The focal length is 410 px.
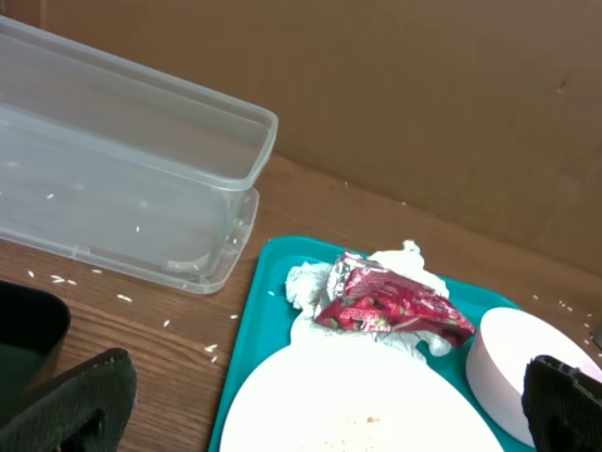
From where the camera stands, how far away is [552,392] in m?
0.08

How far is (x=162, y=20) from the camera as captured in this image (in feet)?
1.82

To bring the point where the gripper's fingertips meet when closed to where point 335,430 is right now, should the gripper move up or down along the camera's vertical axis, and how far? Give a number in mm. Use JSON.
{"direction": "down", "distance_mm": 93}

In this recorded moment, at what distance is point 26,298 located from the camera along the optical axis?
0.773ft

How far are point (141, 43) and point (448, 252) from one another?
506 millimetres

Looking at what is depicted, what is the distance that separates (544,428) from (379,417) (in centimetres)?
20.1

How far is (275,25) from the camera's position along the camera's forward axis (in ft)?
1.75

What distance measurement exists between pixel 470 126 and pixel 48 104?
50.9 centimetres

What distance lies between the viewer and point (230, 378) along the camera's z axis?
263mm

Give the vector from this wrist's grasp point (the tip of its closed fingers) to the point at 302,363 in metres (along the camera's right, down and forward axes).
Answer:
(-0.005, 0.059, 0.181)

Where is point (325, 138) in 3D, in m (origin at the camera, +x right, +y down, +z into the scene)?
(0.037, -0.127, 0.595)

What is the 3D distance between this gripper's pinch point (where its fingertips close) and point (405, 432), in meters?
0.21

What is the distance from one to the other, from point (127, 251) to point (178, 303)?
64 mm

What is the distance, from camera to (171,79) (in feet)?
1.36

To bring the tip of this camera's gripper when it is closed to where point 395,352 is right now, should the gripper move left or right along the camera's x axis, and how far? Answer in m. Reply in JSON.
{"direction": "right", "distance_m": 0.066}

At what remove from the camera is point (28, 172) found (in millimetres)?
304

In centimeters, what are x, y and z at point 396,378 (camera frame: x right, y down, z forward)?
(7.1, 11.2, 29.4)

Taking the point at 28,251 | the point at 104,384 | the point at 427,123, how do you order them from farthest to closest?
the point at 427,123 → the point at 28,251 → the point at 104,384

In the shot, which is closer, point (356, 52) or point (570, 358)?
point (570, 358)

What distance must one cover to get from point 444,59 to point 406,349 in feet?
1.25

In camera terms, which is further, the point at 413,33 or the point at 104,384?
the point at 413,33

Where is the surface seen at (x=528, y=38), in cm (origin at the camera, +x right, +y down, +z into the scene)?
(28.3, -23.4, 48.4)

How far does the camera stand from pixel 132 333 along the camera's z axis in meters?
0.28

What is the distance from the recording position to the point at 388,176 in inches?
23.89

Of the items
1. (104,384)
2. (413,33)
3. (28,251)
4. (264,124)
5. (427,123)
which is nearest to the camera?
(104,384)

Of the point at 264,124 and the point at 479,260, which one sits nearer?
the point at 264,124

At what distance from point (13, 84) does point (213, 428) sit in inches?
15.70
